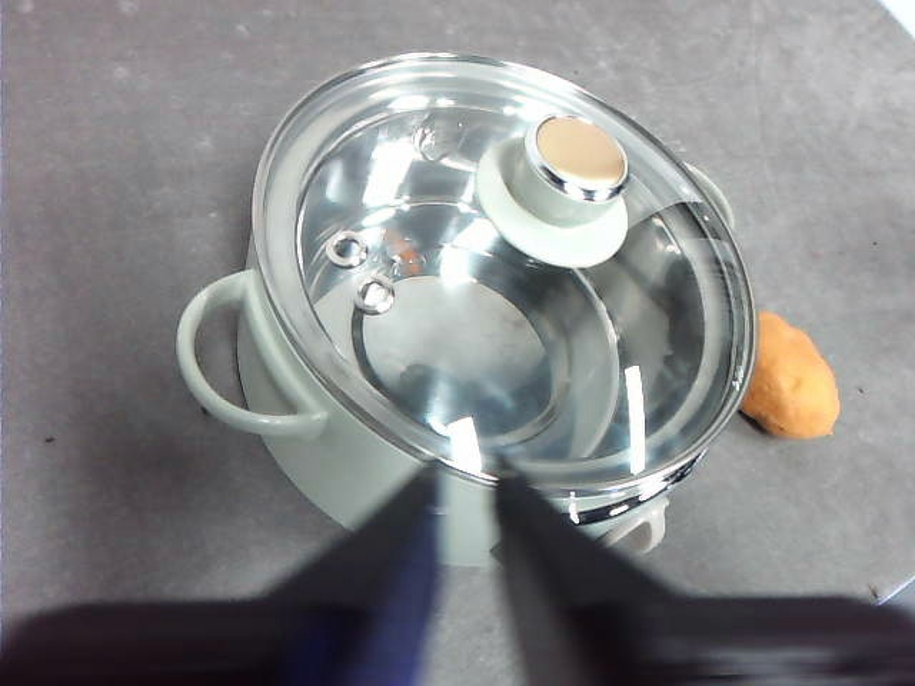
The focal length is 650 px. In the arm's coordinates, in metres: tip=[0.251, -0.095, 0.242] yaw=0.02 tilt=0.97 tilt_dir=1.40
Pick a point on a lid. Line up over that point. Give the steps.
Lid: pixel (566, 356)
Going straight down, the gripper lands at: (340, 652)
Offset right in the picture ≈ 0.119 m
Offset up in the picture ≈ 0.168 m
Picture right, in the arm's axes = (cos(yaw), sin(yaw)) = (cos(0.02), sin(0.02)) = (1.000, 0.020)
Picture up, in the arm's axes = (-sin(yaw), cos(yaw)) = (-0.020, 1.000)
Move = offset right × picture right + offset up × picture up = 0.119 × (1.000, 0.020) + 0.168 × (-0.020, 1.000) = (0.116, 0.170) m
Target = tip + move = (0.251, -0.095) + (0.116, 0.170) = (0.367, 0.075) m
Length of the move = √(0.116² + 0.170²) = 0.206 m
Lined up before the move (within 0.02 m)? 0.206 ≥ 0.02, so no
